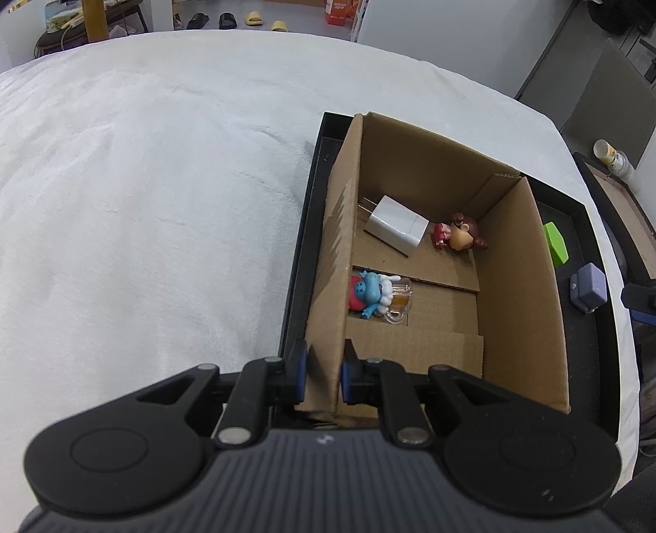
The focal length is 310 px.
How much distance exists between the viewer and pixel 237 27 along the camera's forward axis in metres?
1.395

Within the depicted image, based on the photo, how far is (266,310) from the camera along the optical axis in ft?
0.751

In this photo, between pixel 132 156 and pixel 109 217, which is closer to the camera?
pixel 109 217

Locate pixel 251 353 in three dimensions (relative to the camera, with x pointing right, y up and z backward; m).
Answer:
(-0.051, -0.058, -0.213)

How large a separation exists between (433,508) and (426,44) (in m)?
1.745

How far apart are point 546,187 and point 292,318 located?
382 millimetres

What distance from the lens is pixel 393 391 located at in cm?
8.0

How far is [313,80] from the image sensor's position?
39.3 centimetres

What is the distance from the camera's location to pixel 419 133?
7.95 inches

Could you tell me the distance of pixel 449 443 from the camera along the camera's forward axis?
5.5cm

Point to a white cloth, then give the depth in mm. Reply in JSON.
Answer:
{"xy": [144, 185], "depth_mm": 263}

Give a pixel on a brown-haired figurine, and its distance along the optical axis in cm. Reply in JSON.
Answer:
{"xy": [459, 236], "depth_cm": 24.8}

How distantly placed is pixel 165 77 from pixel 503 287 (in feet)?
1.742

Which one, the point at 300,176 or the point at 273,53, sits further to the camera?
the point at 273,53

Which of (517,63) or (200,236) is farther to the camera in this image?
(517,63)

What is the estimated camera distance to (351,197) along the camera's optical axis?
0.492 ft

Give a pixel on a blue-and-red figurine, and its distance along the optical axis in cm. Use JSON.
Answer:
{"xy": [369, 293], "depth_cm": 22.1}

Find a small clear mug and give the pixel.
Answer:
(400,301)

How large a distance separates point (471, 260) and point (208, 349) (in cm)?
24.2

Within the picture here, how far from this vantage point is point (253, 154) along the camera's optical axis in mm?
298

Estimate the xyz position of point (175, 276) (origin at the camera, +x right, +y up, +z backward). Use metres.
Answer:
(-0.118, -0.003, -0.228)

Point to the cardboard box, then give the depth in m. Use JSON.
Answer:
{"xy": [519, 287], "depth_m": 0.200}
